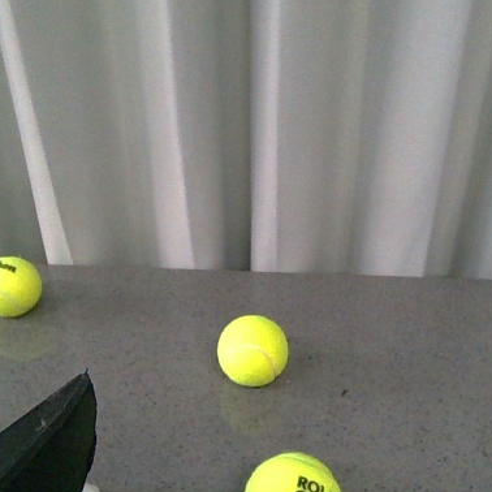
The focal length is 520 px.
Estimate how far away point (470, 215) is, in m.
0.699
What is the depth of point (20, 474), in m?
0.074
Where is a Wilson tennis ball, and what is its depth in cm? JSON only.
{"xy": [7, 285], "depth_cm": 57.4}
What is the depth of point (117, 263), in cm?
74.6
